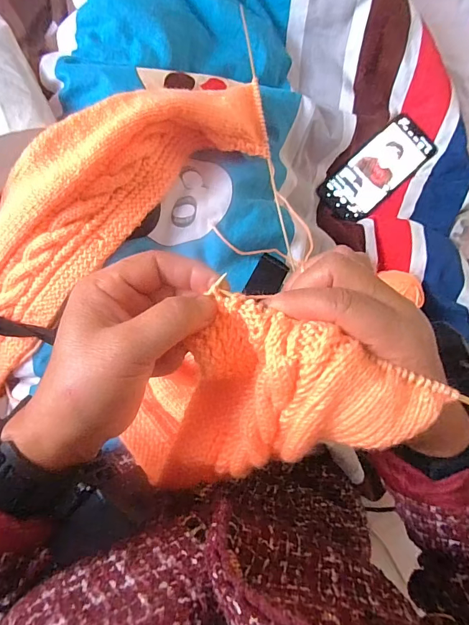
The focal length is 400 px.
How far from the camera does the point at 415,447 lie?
25.0cm

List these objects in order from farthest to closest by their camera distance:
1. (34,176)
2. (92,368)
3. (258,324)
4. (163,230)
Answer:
(163,230) > (34,176) > (258,324) > (92,368)

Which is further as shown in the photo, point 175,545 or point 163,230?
point 163,230

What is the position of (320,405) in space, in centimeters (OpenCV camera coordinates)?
(4.2, 4.6, 20.1)

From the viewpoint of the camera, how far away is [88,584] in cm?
20.7

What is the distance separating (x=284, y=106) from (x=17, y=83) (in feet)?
0.93

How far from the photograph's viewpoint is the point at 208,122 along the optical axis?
1.262 ft

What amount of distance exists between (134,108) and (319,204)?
0.916 feet

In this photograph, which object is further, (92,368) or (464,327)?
(464,327)

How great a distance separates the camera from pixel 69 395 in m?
0.19

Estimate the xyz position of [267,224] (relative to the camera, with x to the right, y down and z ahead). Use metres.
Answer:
(0.033, -0.090, 0.422)

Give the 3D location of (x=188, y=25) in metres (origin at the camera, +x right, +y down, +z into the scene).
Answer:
(-0.052, -0.316, 0.455)

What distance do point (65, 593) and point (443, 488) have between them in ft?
0.74

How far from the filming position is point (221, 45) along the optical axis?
47.6cm

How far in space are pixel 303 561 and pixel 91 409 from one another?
0.507 ft

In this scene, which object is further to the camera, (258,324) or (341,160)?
(341,160)

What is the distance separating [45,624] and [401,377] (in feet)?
0.71

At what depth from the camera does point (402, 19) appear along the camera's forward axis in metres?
0.52

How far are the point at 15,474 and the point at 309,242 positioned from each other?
13.84 inches

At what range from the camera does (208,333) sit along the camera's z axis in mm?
216

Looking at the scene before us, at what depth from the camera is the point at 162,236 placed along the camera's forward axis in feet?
1.34

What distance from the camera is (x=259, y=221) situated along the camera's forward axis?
418 millimetres

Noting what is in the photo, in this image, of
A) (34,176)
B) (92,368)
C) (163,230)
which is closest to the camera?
(92,368)
